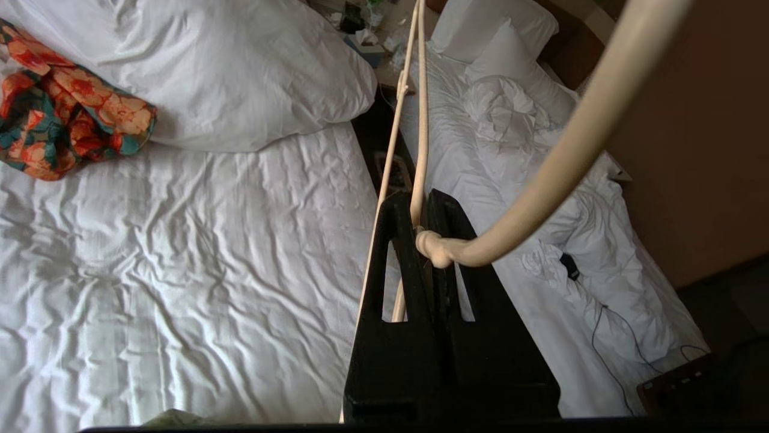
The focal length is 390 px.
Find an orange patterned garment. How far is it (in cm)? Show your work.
Position in the image: (73, 121)
Opposite edges: (21, 170), (81, 66)
Size in pixels = sqrt((81 - 21)**2 + (170 - 66)**2) = 120 px
Real size ~ 23.1 cm
Distance = focal length * real size / size in pixels = 390 * 23.1 / 120 = 75.1 cm
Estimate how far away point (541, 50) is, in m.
2.255
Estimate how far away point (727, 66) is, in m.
1.952
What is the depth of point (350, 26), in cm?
177.1
